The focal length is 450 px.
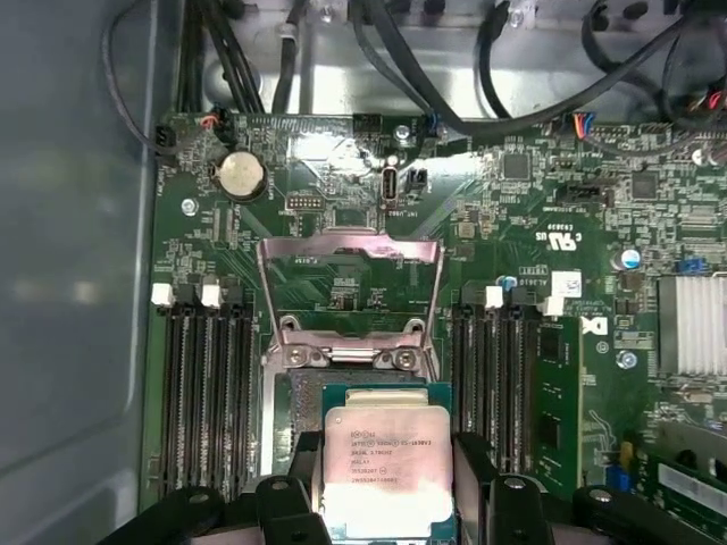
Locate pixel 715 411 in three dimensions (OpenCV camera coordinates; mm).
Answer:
(155, 59, 195)

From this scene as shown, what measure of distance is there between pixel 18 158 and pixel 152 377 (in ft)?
0.342

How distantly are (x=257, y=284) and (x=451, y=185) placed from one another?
9.7cm

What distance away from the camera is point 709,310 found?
0.187m

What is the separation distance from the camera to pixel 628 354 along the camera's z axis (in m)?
0.195

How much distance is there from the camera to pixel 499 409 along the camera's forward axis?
0.193 meters

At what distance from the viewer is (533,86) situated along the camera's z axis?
0.719 ft

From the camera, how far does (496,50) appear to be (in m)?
0.220

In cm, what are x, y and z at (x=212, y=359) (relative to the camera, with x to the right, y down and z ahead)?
(-6.4, 3.6, 19.5)

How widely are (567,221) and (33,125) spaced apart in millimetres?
202

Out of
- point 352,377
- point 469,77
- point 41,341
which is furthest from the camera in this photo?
point 469,77

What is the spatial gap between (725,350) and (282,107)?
224 mm

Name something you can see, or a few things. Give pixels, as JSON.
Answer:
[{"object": "cpu cover", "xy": [392, 246]}]

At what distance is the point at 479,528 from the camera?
11.2cm

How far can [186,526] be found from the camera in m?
0.095

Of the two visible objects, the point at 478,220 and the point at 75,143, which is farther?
the point at 478,220

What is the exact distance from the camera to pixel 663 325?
0.194 m

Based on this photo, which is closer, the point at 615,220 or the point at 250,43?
the point at 615,220
